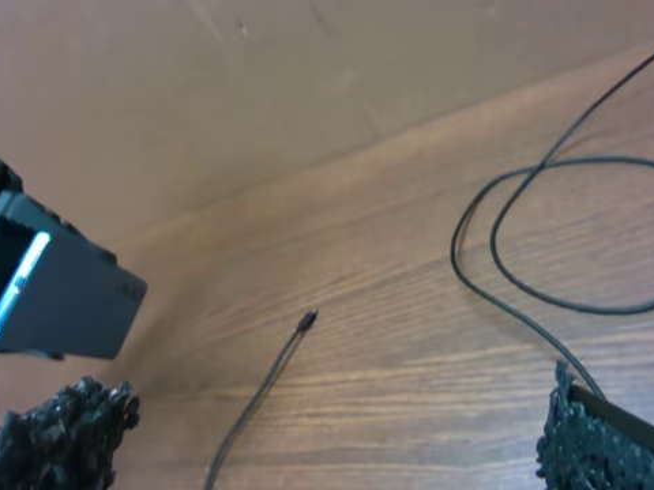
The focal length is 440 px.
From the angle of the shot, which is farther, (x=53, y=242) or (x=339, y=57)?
(x=339, y=57)

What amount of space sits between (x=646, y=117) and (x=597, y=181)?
3.88 inches

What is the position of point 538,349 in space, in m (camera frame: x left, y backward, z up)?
(-0.169, -0.347, -0.083)

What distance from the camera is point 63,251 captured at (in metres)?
0.297

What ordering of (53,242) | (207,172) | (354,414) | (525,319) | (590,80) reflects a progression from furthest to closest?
(207,172) → (590,80) → (354,414) → (525,319) → (53,242)

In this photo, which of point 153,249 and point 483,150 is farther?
point 153,249

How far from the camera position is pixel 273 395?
1.479ft

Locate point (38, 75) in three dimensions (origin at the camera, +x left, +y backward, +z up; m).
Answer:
(0.434, -0.670, 0.256)

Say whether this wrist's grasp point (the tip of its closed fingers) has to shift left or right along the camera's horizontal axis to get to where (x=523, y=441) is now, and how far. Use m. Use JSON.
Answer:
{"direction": "right", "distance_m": 0.138}

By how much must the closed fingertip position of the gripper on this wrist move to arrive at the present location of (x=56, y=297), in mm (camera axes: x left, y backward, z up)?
(185, -207, -1)

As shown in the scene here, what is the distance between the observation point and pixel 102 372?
629 mm

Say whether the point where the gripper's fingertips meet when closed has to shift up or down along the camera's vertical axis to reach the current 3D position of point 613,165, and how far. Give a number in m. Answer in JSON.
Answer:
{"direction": "up", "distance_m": 0.113}

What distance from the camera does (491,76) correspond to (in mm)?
579

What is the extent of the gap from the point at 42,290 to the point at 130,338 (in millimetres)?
395

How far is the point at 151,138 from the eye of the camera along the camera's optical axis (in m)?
0.726

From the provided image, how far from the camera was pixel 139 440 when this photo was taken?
0.504 m

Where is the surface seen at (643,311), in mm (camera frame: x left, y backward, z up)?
(-239, -324, -50)

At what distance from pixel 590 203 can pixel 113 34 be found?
63.0cm

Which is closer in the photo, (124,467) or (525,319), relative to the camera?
(525,319)

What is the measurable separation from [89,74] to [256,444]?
1.892 feet

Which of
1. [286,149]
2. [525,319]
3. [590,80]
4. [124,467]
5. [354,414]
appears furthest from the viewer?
[286,149]

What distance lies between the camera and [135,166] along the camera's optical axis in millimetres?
774

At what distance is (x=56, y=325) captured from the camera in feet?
1.018

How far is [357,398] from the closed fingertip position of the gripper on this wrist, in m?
0.323

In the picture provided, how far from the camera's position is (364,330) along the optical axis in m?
0.446

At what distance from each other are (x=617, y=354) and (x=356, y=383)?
0.702ft

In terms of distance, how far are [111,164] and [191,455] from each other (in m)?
0.537
